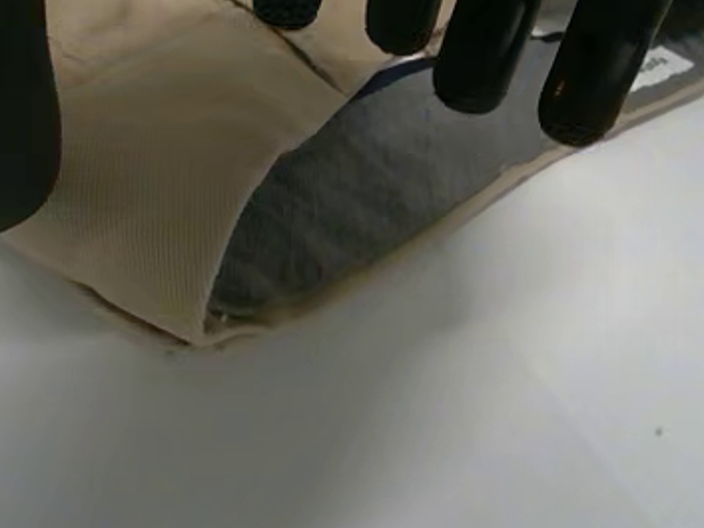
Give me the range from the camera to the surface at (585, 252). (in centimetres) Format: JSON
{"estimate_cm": 32.6}
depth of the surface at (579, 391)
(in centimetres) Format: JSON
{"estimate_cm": 28.5}
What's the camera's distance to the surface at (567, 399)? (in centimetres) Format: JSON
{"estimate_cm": 28.1}
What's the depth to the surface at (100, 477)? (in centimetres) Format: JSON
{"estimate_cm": 21.5}
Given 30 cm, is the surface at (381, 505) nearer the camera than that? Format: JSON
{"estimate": true}
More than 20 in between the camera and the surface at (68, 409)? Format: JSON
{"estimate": false}
